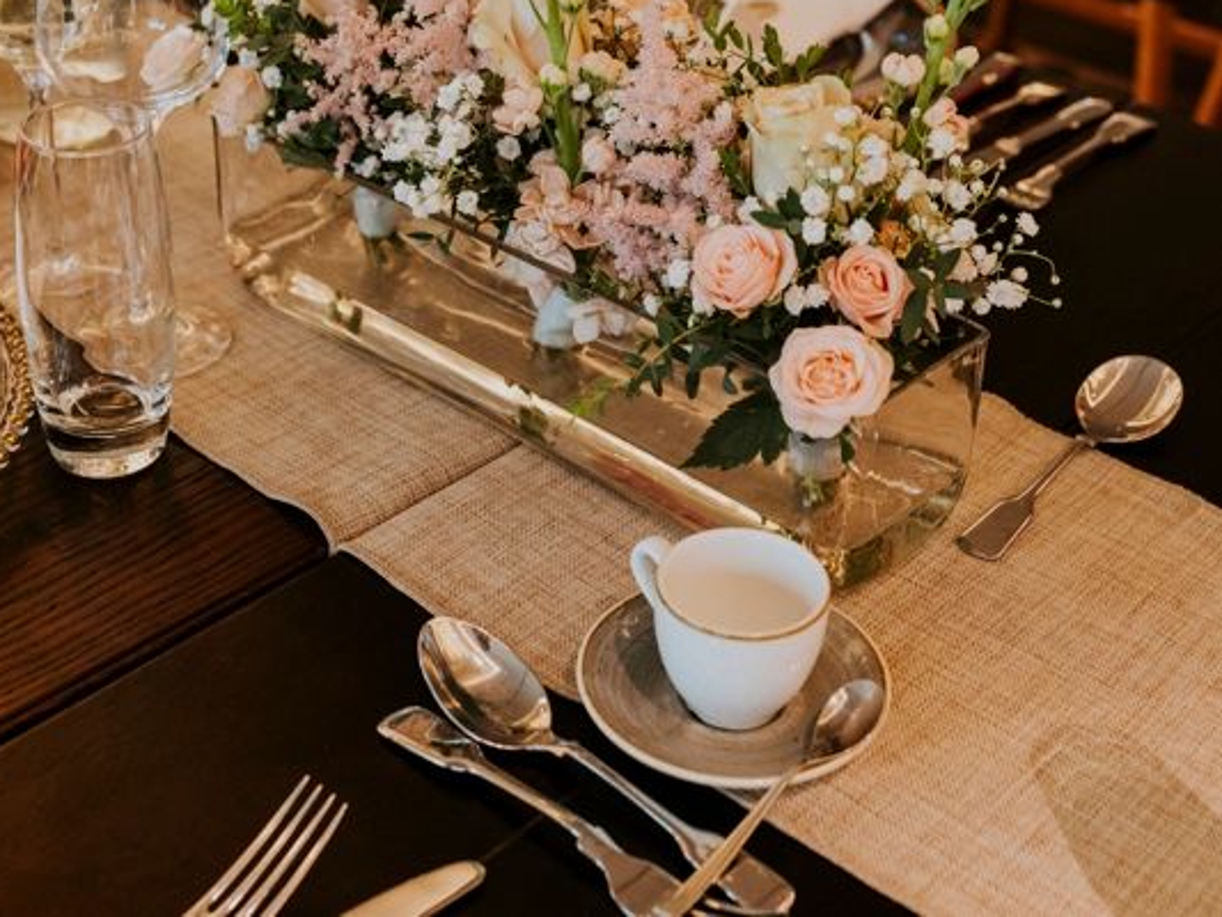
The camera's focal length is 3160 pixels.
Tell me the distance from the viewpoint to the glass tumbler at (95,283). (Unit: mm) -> In camera coordinates, the glass tumbler at (95,283) has a depth of 1272mm.
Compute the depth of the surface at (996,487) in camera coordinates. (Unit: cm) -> The distance from the camera to the surface at (996,487) is 130.2cm.
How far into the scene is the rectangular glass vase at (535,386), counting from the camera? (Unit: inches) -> From where the picture was taken, the rectangular glass vase at (535,386) is about 52.3in away.
